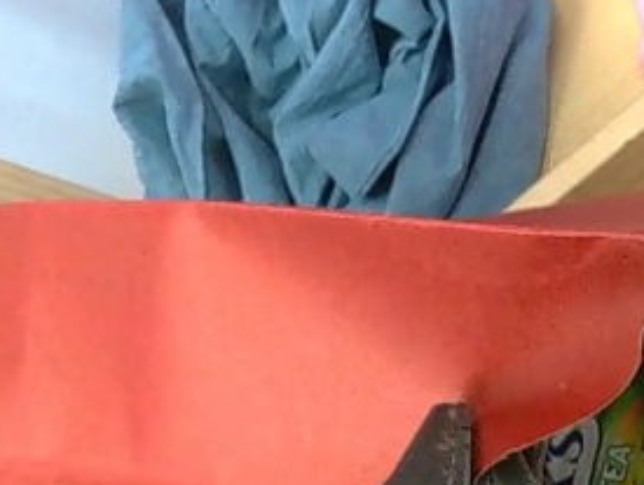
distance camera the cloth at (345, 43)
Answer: 48 cm, roughly.
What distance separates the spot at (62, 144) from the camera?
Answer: Approximately 66 cm.
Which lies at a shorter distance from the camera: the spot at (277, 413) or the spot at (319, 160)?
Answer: Looks like the spot at (277, 413).
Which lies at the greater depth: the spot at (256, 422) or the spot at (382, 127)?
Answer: The spot at (382, 127) is deeper.
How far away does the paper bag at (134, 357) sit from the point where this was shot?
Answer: Depth: 17 cm.
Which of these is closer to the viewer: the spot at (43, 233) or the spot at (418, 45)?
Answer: The spot at (43, 233) is the nearer one.
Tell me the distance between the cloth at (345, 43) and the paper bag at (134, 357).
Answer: Looks like 33 cm.
